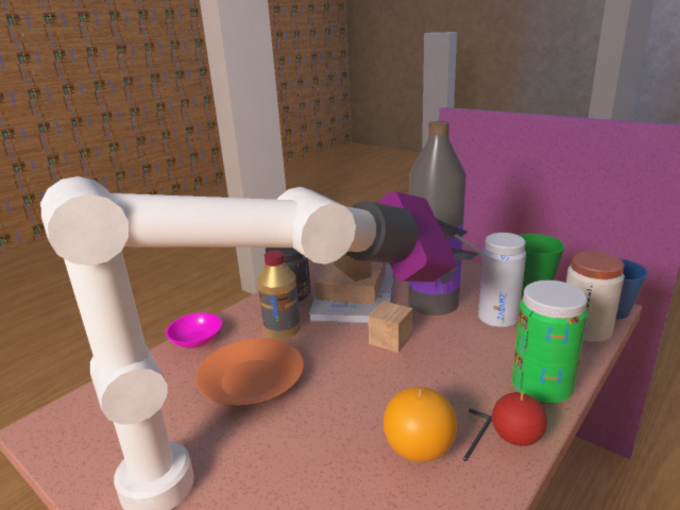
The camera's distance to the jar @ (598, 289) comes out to 28.9 inches.
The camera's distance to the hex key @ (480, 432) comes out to 24.3 inches.
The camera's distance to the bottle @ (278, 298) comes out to 31.4 inches.
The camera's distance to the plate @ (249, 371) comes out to 29.5 inches.
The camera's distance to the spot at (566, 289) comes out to 25.2 inches.
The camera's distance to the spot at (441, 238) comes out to 24.3 inches.
